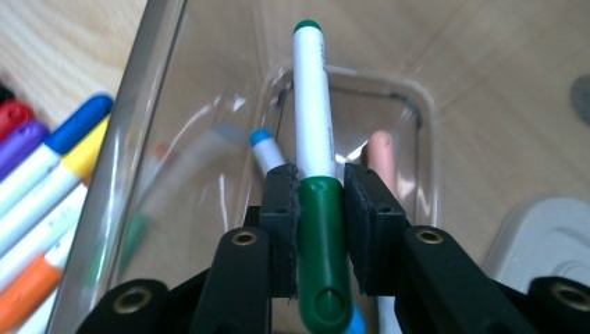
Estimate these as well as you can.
Next, the distance between the dark green marker located at 320,230 and the light blue-capped marker located at 269,155. Answer: 10.6 cm
Next, the distance between the point at 557,253 and the point at 277,132. Answer: 20.2 cm
Next, the distance between the point at 341,309 and the point at 509,169. Answer: 20.2 cm
Next, the distance between the point at 369,132 and the point at 219,130. Answer: 10.5 cm
